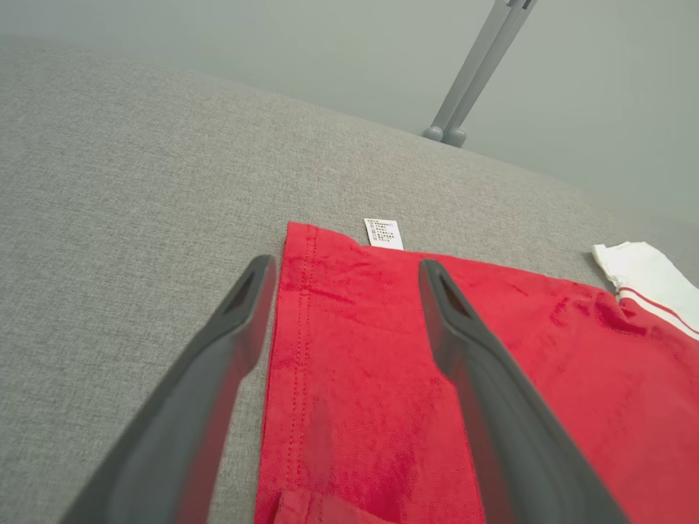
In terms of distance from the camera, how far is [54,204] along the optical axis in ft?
0.60

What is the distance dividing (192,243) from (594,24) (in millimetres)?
711

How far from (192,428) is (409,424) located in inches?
5.15

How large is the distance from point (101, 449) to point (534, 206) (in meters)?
0.37

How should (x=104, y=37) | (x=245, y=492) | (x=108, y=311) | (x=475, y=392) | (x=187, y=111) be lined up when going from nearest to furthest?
(x=475, y=392) → (x=245, y=492) → (x=108, y=311) → (x=187, y=111) → (x=104, y=37)

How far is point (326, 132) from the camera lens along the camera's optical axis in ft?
1.03

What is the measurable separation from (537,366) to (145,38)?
686 mm

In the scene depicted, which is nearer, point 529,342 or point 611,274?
point 529,342

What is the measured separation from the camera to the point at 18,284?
0.15 meters

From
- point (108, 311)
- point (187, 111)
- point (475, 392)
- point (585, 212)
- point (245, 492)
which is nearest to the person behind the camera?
point (475, 392)

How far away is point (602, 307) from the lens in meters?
0.25

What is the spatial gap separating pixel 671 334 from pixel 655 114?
2.137ft

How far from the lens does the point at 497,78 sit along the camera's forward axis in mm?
620

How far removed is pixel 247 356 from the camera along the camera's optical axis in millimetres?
82

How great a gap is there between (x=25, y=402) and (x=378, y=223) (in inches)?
8.18

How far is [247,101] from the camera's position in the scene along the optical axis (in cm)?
30.9

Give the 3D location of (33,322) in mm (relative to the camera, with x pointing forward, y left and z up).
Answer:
(148, 139, -27)

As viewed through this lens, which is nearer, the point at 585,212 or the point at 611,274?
the point at 611,274

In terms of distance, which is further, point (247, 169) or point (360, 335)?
point (247, 169)

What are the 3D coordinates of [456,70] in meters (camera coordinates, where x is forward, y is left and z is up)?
(0.598, -0.183, 0.330)

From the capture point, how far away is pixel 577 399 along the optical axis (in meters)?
0.21

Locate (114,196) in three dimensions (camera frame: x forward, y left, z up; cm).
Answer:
(19.8, 13.7, 3.8)

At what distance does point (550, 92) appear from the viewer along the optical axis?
0.64m
